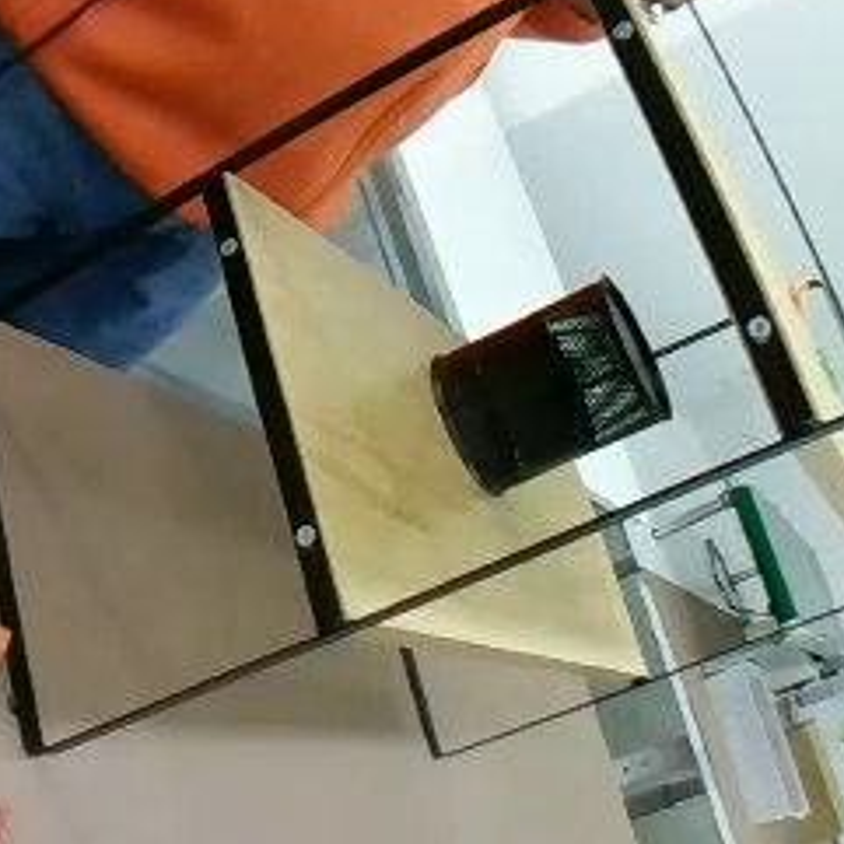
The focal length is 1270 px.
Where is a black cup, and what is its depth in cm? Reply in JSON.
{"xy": [565, 383], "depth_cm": 60.2}
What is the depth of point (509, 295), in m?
1.61
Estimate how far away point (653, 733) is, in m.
2.57
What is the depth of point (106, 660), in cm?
59.1
